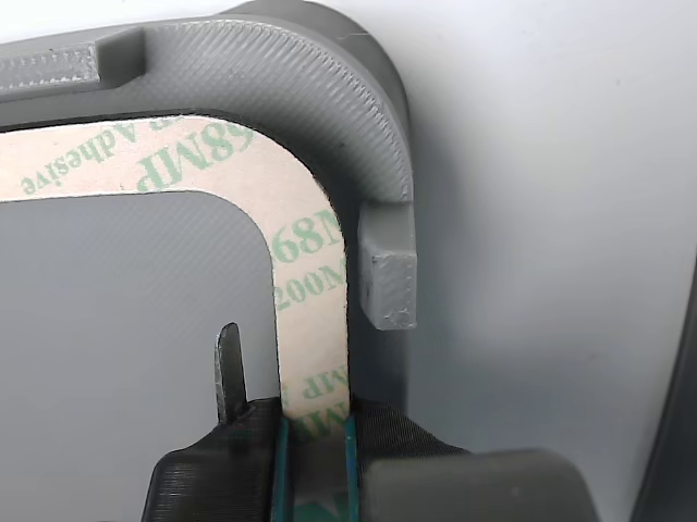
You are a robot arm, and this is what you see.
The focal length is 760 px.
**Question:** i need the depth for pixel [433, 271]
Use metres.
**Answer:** 0.186 metres

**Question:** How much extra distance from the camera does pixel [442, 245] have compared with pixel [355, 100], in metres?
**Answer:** 0.069 metres

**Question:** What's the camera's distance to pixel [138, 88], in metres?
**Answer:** 0.114 metres

